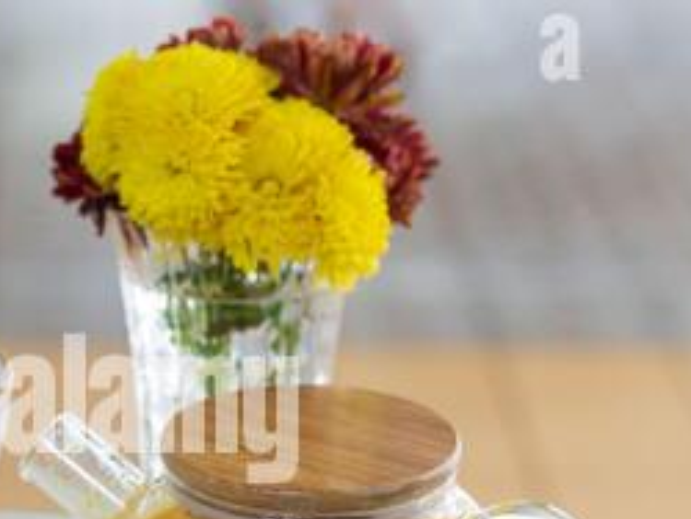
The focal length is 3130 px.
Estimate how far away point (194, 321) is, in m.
1.24
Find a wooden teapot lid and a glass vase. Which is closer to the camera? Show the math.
Wooden teapot lid: at (327, 454), depth: about 100.4 cm
Glass vase: at (216, 327), depth: about 123.4 cm
Comparison: 100.4 < 123.4
Answer: wooden teapot lid
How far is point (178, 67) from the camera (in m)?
1.18
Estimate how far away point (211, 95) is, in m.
1.18
